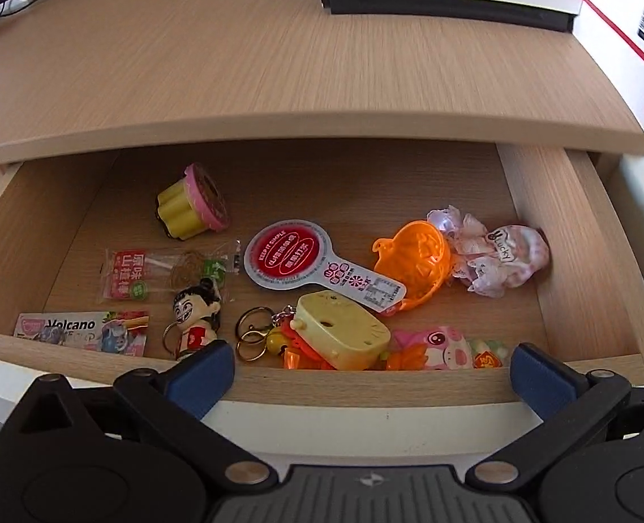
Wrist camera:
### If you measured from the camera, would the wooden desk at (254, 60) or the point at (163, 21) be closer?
The wooden desk at (254, 60)

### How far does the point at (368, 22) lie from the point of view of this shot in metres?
0.271 m

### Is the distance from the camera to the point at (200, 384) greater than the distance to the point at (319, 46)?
No

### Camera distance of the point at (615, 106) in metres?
0.197 m

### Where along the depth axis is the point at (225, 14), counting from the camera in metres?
0.303 m

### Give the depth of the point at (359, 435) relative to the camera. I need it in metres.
0.116 m

